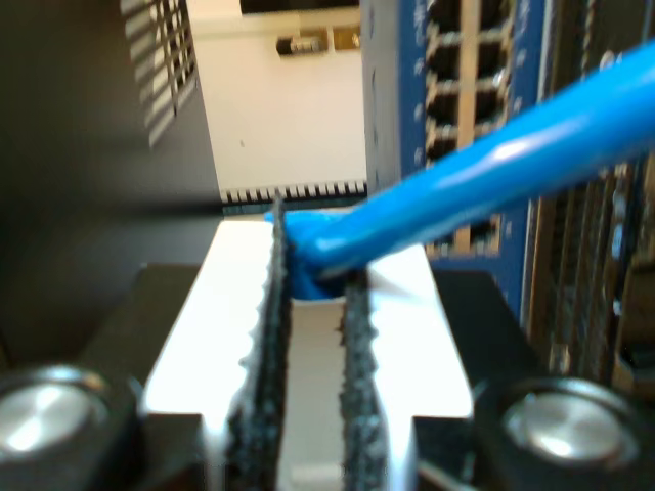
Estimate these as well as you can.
Question: Range to the surface at [188, 324]?
A) 56 millimetres
B) 80 millimetres
Answer: B

Question: closer to camera: the surface at [128, 97] or the surface at [188, 270]?
A) the surface at [188, 270]
B) the surface at [128, 97]
Answer: A

Question: Range to the surface at [129, 309]?
A) 128 millimetres
B) 194 millimetres
C) 55 millimetres
D) 84 millimetres
Answer: D

Question: am i right that the surface at [180, 26] is further from camera than the surface at [453, 397]
A) No
B) Yes
Answer: B

Question: Give me the range from the camera to the surface at [401, 406].
A) 67 millimetres
B) 159 millimetres
C) 103 millimetres
Answer: A

Question: For the log: distance between the surface at [188, 324] and the surface at [129, 309]?
Answer: 10 millimetres.

